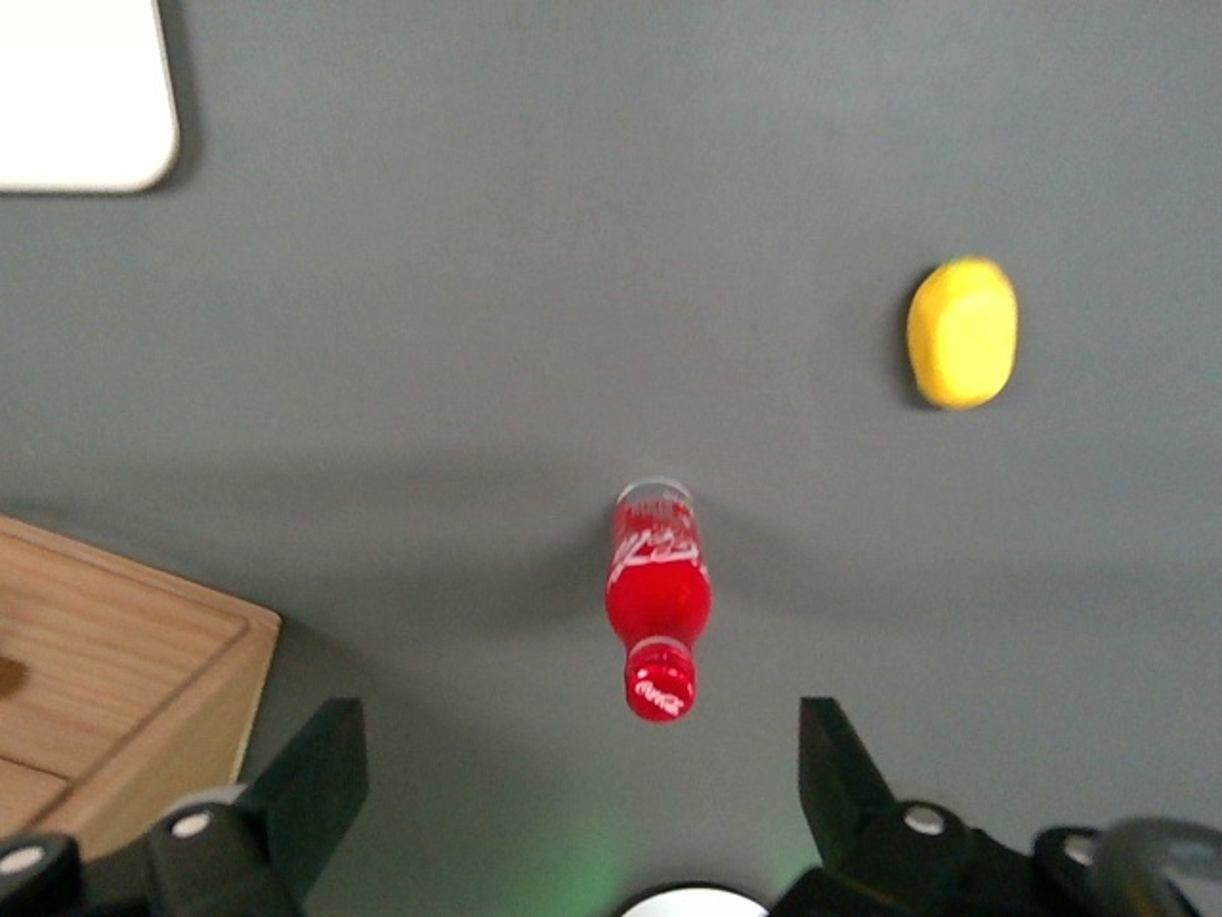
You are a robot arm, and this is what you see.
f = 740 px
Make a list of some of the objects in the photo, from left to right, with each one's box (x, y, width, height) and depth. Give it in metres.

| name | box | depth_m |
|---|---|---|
| white rectangular object | [0, 0, 179, 193] | 0.392 |
| wooden box | [0, 518, 279, 340] | 0.364 |
| red coca-cola bottle | [605, 478, 107, 244] | 0.337 |
| yellow lemon | [907, 258, 111, 151] | 0.390 |

